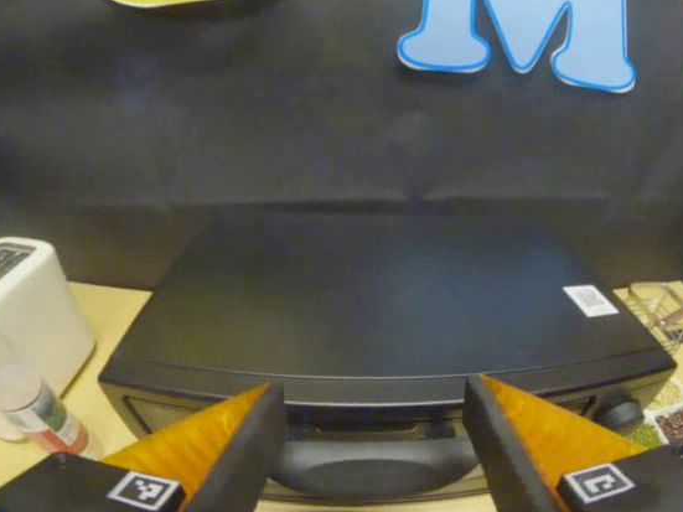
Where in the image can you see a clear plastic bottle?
(5, 376)

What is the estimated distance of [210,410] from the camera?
12.9cm

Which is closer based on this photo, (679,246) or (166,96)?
(166,96)

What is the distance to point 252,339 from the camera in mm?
216

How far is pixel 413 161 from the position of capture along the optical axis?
0.479 m

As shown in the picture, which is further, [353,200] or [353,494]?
[353,200]

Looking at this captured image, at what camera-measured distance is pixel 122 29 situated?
373 mm

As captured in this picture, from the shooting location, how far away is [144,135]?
1.492 ft

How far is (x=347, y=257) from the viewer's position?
304 mm

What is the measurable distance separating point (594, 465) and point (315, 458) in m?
0.121

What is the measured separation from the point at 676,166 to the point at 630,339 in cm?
49.8

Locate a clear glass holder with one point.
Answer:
[661, 309]

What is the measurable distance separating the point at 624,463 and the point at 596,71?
558mm

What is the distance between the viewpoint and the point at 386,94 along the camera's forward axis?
1.433 ft

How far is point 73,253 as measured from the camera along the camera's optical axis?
55.4cm

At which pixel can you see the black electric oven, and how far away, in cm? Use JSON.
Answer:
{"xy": [382, 317], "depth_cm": 23.5}

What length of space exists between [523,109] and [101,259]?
2.222 feet

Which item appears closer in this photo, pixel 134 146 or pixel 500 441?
pixel 500 441

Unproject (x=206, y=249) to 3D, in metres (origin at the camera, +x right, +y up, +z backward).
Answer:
(-0.111, 0.004, -0.314)

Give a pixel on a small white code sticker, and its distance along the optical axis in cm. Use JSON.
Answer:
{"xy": [591, 300], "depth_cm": 23.9}

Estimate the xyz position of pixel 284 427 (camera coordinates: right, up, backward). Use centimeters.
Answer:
(-2.4, -8.2, -15.1)

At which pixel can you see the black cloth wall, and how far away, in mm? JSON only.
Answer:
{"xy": [314, 118], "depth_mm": 452}
